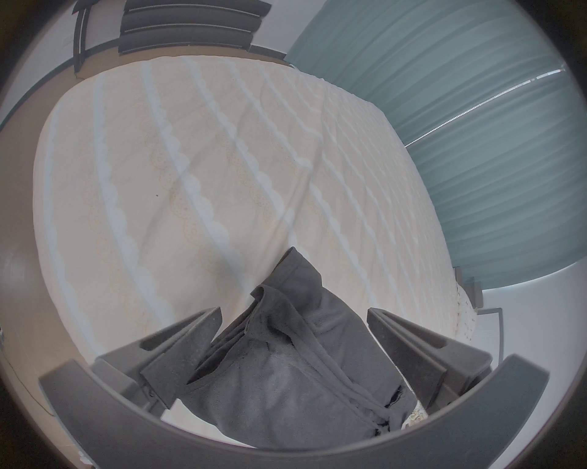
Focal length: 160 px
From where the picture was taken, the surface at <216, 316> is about 8.7 cm away.
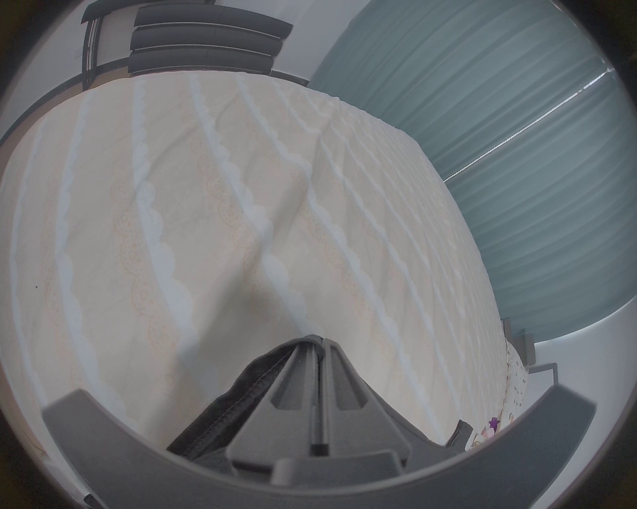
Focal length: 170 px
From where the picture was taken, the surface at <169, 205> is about 10.1 cm away.
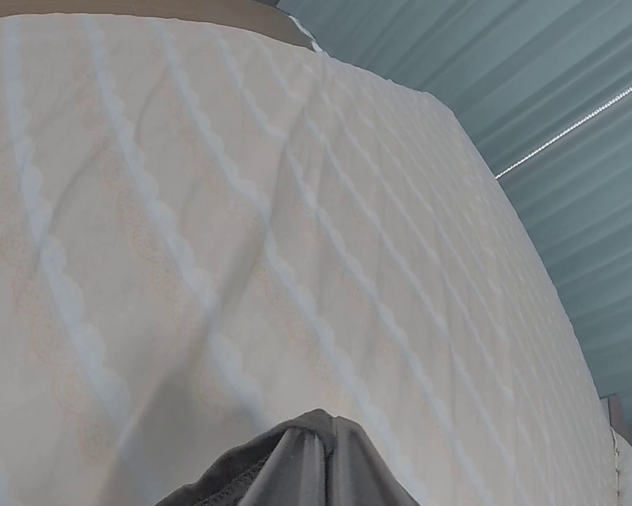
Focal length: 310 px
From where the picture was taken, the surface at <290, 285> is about 23.7 cm away.
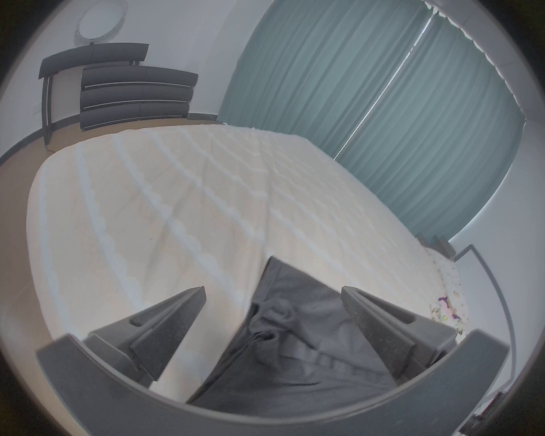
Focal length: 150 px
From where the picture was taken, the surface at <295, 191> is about 35.8 cm away.
